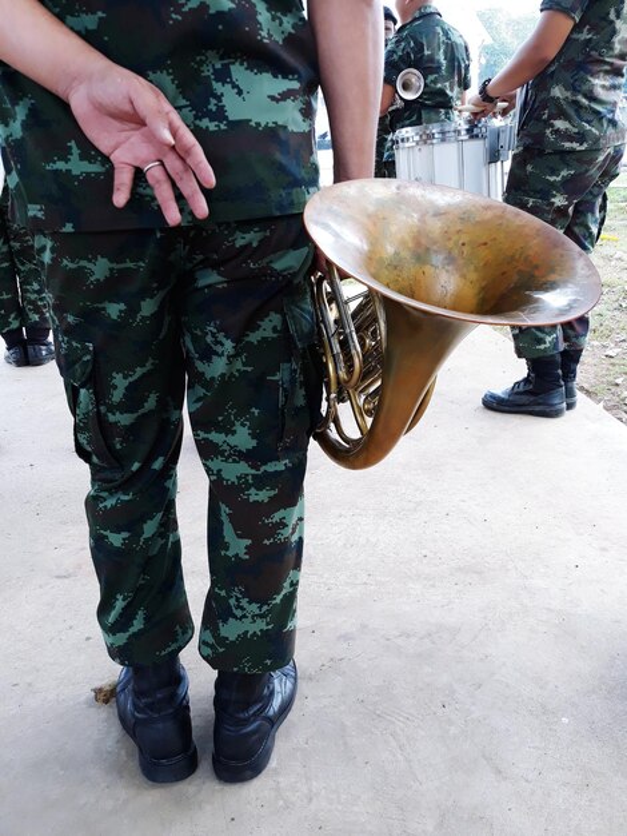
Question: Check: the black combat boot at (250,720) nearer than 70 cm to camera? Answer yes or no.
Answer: no

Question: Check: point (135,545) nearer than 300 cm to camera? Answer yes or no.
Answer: yes

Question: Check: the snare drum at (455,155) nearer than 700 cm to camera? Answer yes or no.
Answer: yes

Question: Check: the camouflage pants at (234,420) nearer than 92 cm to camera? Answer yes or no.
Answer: no

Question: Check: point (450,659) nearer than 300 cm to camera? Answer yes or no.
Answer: yes

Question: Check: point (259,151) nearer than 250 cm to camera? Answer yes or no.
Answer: yes

